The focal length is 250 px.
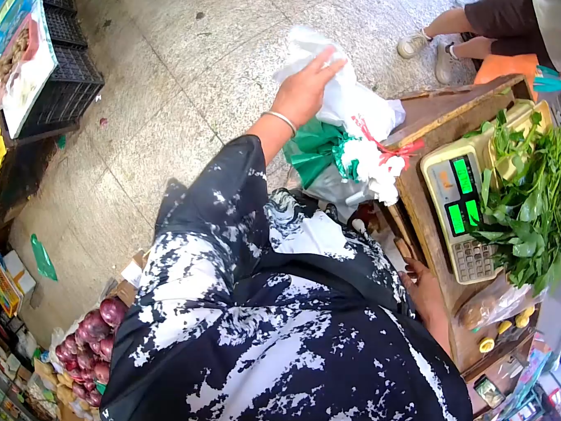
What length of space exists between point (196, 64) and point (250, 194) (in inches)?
40.44

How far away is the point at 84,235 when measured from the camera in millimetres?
1298

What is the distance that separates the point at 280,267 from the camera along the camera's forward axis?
335 millimetres

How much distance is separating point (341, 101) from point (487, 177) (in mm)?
278

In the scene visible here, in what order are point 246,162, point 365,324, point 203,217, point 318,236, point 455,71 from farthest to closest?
1. point 455,71
2. point 318,236
3. point 246,162
4. point 203,217
5. point 365,324

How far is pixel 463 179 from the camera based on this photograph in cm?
34.9

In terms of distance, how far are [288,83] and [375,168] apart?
0.20m

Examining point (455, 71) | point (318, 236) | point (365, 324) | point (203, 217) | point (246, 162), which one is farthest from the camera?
point (455, 71)

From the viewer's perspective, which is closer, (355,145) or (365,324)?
(365,324)

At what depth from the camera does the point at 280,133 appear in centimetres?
33.8

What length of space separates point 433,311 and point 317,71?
0.44m

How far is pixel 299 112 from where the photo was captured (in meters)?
0.34

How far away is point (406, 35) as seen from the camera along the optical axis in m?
0.94

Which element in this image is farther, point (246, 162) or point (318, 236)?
point (318, 236)

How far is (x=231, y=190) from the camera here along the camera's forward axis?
279mm

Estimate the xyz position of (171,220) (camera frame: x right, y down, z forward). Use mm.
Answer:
(-112, 10, 244)

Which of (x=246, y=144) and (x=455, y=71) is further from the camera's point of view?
(x=455, y=71)

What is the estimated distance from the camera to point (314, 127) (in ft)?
1.82

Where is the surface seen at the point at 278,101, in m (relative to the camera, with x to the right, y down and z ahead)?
(-0.004, -0.167, 0.361)

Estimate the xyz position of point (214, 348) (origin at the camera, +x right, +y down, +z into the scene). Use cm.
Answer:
(-4.9, 9.8, 15.8)

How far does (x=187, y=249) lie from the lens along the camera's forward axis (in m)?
0.22

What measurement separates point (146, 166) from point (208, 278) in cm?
116.7

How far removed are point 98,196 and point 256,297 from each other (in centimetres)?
139.4
